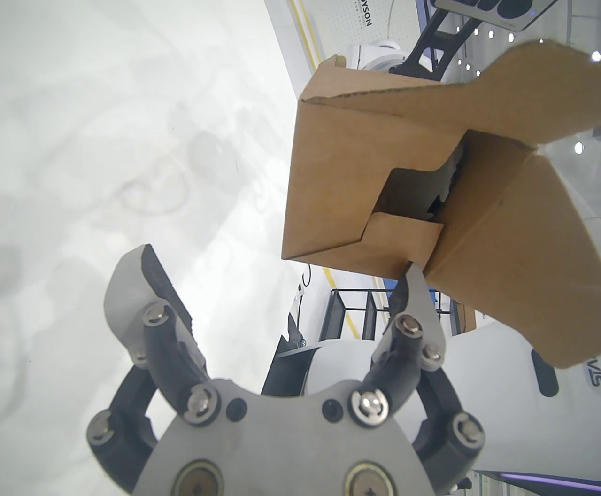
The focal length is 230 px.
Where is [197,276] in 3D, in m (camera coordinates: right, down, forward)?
(-0.112, 0.031, 0.280)

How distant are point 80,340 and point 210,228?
0.178 meters

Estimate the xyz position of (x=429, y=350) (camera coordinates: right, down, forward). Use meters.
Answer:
(0.052, 0.036, 0.080)

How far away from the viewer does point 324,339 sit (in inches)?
80.66

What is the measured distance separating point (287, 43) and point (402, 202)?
257.3 cm

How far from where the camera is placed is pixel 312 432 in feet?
0.168

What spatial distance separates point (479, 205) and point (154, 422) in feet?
1.028

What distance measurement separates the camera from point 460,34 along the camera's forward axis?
15.0 cm

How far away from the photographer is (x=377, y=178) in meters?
0.087

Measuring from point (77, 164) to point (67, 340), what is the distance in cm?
14.2

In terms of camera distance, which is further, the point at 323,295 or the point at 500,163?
the point at 323,295

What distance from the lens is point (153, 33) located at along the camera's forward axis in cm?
23.5

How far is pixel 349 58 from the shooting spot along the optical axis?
254 millimetres

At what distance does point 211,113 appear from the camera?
312 millimetres

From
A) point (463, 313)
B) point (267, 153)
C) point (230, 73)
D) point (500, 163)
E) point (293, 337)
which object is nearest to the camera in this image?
point (500, 163)

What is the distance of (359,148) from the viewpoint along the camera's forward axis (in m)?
0.080

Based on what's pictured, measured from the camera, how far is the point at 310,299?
6.505 ft

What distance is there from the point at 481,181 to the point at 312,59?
310.5cm

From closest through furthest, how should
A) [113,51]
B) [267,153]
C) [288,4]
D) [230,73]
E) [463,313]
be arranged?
[113,51] → [230,73] → [267,153] → [463,313] → [288,4]

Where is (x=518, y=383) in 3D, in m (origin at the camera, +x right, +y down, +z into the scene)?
(0.319, 0.182, 0.281)

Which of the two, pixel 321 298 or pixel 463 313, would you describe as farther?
pixel 321 298

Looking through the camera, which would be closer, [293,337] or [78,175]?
[78,175]

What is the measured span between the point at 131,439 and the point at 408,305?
10.7cm
